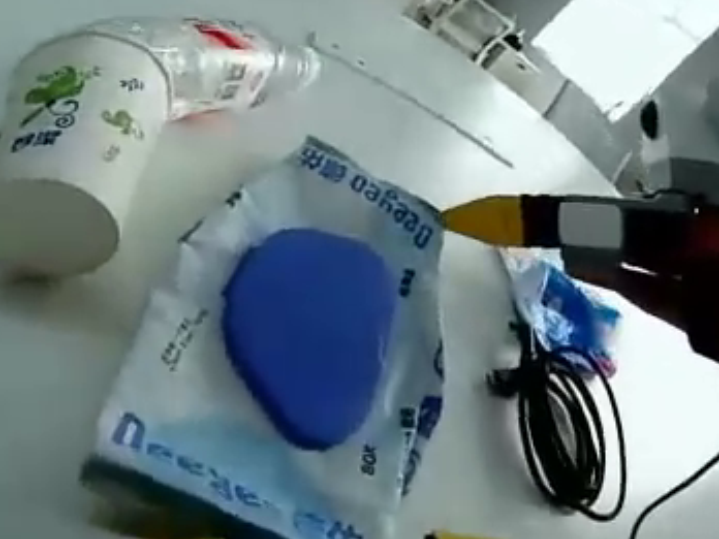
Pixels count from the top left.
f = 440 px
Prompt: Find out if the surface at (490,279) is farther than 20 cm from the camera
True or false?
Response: True

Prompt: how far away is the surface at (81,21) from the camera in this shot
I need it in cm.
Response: The camera is 24.3 cm from the surface at (81,21).

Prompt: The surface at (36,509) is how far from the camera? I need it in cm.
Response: It's roughly 8.4 cm from the lens.

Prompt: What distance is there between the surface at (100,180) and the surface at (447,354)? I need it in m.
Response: Looks like 0.182 m.

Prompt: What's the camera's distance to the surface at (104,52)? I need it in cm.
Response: Somewhere near 12.8 cm.

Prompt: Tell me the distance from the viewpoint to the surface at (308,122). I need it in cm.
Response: Close to 29.7 cm.

